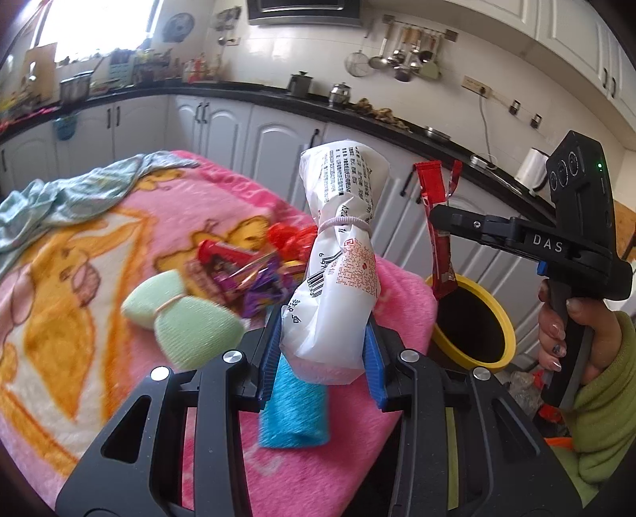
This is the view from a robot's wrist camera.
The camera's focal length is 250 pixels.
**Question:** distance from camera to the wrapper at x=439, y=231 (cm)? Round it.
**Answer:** 18 centimetres or so.

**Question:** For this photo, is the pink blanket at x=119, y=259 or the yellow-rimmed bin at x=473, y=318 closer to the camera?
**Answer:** The pink blanket is closest.

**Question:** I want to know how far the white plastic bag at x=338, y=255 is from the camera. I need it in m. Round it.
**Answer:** Maybe 0.12 metres.

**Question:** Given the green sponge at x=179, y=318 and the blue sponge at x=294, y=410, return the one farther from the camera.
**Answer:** The green sponge is further away.

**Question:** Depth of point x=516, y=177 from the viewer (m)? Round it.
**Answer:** I'd say 0.86 metres.

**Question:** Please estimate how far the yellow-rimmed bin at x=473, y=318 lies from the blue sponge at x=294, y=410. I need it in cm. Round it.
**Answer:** It comes to 56 centimetres.

